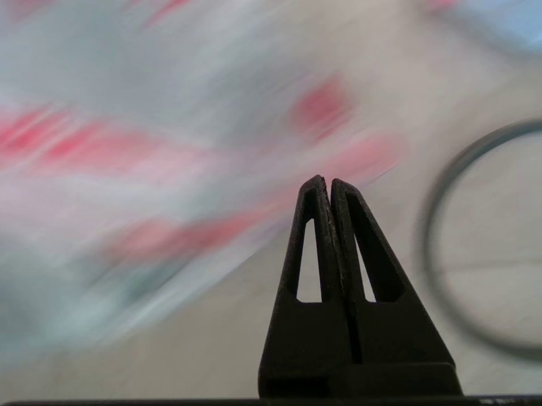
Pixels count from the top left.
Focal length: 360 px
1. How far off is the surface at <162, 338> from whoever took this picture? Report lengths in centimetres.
~44.1 centimetres
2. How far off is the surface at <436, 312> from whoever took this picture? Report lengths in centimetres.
~37.7 centimetres
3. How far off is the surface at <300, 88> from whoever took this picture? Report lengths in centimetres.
~37.4 centimetres
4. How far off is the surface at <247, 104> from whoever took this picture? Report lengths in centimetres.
~38.6 centimetres
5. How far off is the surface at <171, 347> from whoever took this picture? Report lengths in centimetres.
~44.0 centimetres
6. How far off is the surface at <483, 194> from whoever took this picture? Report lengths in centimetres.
~35.4 centimetres
